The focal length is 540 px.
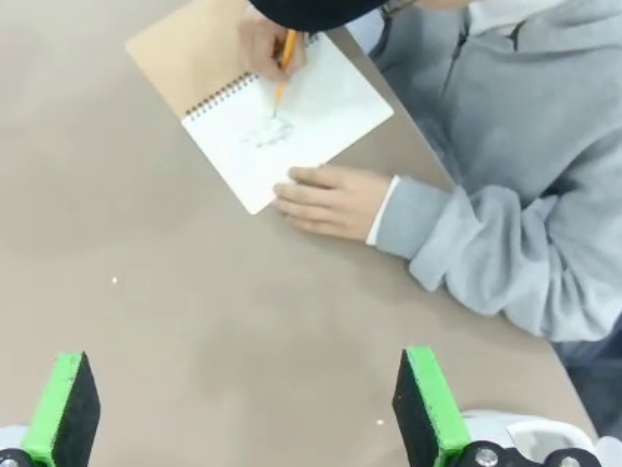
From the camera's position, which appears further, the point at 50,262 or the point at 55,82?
the point at 55,82

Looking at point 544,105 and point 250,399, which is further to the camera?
point 250,399

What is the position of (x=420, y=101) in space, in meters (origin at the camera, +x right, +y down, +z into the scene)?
(0.146, -0.176, 0.694)

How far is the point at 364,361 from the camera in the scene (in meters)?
0.558

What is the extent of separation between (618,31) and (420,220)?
269mm

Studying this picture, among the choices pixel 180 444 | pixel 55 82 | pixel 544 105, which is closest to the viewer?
pixel 544 105

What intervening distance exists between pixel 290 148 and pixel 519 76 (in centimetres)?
26.5

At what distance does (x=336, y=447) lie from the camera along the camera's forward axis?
0.536m

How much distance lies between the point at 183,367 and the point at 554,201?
0.434 metres

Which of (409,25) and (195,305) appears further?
(409,25)

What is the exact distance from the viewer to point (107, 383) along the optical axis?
538 mm

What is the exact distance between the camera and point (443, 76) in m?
0.625

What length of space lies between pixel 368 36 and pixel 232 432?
549 millimetres

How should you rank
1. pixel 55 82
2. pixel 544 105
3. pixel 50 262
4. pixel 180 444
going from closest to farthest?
pixel 544 105, pixel 180 444, pixel 50 262, pixel 55 82

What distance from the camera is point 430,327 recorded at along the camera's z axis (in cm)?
57.1

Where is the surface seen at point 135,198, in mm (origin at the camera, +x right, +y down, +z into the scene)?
(-198, -39, 585)

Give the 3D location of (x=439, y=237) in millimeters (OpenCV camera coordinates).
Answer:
(126, 4, 517)

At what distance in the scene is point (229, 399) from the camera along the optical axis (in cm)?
54.2

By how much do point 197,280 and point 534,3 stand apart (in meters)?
0.446

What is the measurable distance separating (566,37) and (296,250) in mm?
352

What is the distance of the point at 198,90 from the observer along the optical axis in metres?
0.618

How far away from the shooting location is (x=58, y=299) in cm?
55.5

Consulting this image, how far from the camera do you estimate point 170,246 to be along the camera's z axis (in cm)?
57.6
